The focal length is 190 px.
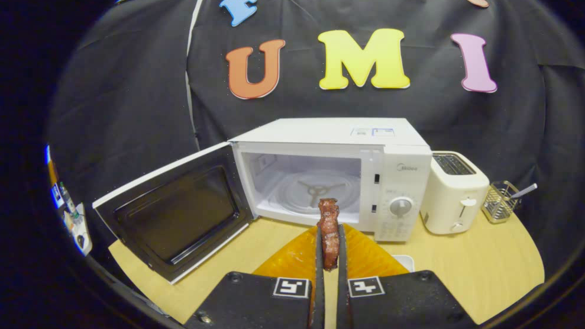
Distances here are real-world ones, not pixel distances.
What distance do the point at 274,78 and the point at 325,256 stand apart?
30.70 inches

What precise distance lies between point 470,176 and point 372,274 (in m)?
0.410

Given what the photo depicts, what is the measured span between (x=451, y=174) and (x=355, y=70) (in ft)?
1.801

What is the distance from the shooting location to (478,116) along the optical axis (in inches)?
17.50

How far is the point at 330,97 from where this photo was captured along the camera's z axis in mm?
694

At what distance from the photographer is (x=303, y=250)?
0.341 feet

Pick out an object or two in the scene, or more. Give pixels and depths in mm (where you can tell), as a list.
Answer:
- wire basket (501, 202)
- white toaster (454, 193): 274 mm
- white microwave (351, 139): 343 mm

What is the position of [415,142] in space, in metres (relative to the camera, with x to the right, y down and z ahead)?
(0.225, -0.044, 0.293)

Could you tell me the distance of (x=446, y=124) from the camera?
533 millimetres

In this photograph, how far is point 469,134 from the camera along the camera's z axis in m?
0.495

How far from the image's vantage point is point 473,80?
39.4 centimetres

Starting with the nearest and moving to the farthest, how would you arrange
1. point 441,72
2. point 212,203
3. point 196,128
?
1. point 212,203
2. point 441,72
3. point 196,128

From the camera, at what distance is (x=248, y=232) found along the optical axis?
1.521ft

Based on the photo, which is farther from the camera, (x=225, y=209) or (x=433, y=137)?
(x=433, y=137)

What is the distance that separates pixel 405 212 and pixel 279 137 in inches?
12.29

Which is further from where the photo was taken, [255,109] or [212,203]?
[255,109]

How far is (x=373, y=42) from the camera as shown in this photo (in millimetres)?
536

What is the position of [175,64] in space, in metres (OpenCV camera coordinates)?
(-0.604, -0.525, 0.669)
